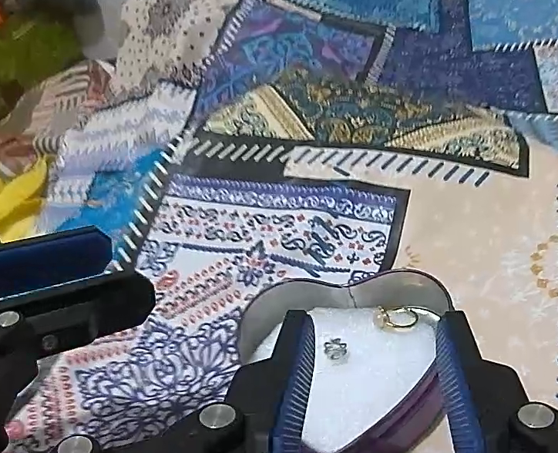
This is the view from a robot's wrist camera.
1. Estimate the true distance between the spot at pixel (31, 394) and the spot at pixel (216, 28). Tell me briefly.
My estimate is 0.488m.
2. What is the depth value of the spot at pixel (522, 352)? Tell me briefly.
0.195m, roughly.
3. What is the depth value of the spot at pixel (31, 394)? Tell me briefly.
I'd estimate 0.238m.
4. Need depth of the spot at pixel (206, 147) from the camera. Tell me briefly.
Depth: 0.352m.
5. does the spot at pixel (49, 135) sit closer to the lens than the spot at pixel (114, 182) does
no
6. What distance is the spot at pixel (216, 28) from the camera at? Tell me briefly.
Its depth is about 0.576m.
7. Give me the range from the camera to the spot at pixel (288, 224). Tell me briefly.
I'd estimate 0.291m.
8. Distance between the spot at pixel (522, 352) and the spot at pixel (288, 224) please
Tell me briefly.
~0.155m
